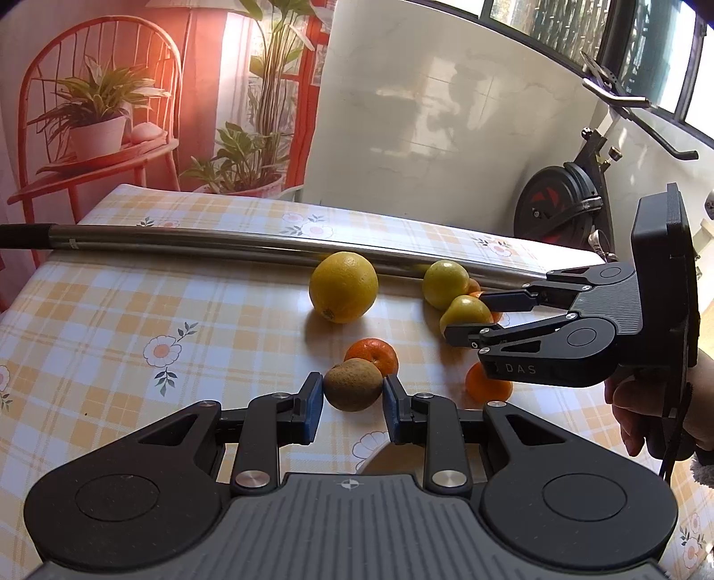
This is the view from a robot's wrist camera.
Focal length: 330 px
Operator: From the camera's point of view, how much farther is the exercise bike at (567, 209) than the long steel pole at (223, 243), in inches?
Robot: Around 28.4 inches deeper.
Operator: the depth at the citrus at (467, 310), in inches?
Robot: It's about 10.5 inches away.
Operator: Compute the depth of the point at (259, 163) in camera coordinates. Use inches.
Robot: Depth: 37.5 inches.
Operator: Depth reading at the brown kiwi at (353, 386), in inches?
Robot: Roughly 5.7 inches from the viewpoint.
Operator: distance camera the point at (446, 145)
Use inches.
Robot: 51.3 inches from the camera.
